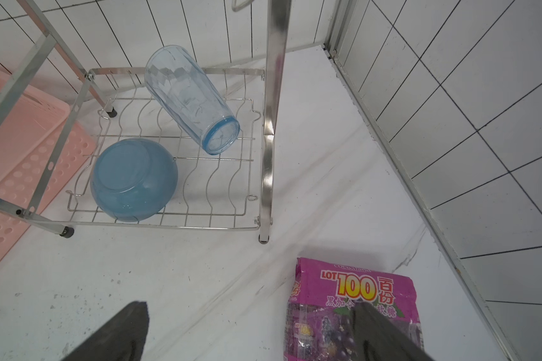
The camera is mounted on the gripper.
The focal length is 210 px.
The purple packet sideways from the fingers: how far? right 4.3 inches
lateral delta fingertips to the blue bowl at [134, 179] left 5.8 inches
Range to the blue bowl? 10.4 inches
Along the direction of approach, how far does the purple packet lie ahead of the tips? 4.4 inches
